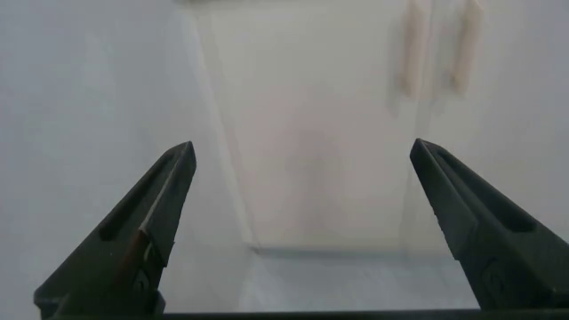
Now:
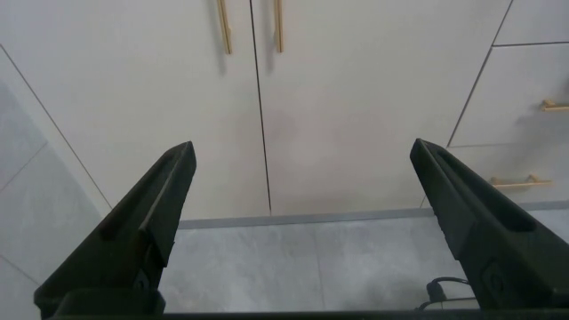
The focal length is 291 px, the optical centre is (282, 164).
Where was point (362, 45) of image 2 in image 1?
[536, 85]
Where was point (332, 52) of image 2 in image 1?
[503, 91]
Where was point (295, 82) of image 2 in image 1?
[460, 119]
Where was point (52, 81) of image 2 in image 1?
[246, 118]
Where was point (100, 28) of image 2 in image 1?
[300, 76]
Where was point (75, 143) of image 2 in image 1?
[245, 171]
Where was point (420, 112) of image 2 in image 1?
out of view
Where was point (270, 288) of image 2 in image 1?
out of view
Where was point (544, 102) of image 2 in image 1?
out of view
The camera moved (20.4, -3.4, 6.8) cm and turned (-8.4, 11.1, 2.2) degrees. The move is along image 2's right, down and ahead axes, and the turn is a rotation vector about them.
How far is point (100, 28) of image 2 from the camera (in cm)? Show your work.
Match in image 1: (300, 76)
Lens distortion: small
Corrected for the turn = (300, 76) rotated by (8.4, -11.1, -2.2) degrees = (238, 26)
Parallax in x = 238 - 100 = 138 px
Pixels from centre = 238 - 282 = -44 px
Depth = (focal length * move right - pixels from centre * move ahead) / parallax = (291 * 20.4 - (-44) * 6.8) / 138 = (5936.4 - (-299.2)) / 138 = 6235.6 / 138 = 45.2 cm
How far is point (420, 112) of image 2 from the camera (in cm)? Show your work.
Match in image 1: out of view, so can't triangulate
Depth by eye ~ 57.5 cm
